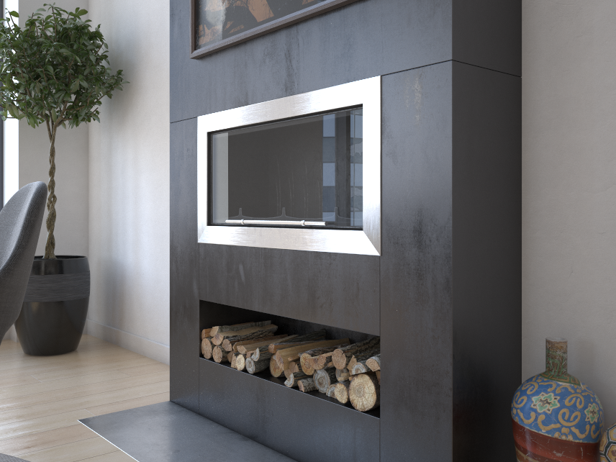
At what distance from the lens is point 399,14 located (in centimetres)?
174

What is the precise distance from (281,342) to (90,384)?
47.7 inches

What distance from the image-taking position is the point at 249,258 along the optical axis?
2.31 m

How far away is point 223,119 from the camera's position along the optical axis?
2415 millimetres

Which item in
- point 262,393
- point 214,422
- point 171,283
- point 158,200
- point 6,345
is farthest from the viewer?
point 6,345

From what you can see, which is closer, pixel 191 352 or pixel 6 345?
pixel 191 352

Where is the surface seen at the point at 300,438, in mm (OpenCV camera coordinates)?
(-25, 676, 2101)

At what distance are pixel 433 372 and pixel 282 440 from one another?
2.40 feet

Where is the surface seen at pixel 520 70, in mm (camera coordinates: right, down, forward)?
(605, -458, 1806)

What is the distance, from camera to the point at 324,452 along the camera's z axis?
2.01 metres

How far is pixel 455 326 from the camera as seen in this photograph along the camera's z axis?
1.63 m

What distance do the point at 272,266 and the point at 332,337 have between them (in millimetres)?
435

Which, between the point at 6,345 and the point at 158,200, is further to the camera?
the point at 6,345

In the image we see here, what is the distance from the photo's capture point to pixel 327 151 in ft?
6.52

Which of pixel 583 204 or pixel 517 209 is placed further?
pixel 517 209

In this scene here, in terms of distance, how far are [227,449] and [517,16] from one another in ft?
5.47

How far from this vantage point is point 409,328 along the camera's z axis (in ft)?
5.69

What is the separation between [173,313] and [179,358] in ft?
0.62

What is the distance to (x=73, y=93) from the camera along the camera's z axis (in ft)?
12.5

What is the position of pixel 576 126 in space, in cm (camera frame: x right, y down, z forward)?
(71, -28, 169)

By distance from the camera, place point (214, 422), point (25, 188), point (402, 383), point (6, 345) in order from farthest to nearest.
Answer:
point (6, 345), point (214, 422), point (402, 383), point (25, 188)

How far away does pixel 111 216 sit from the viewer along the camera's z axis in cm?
402

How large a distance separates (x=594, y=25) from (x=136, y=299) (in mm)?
2902
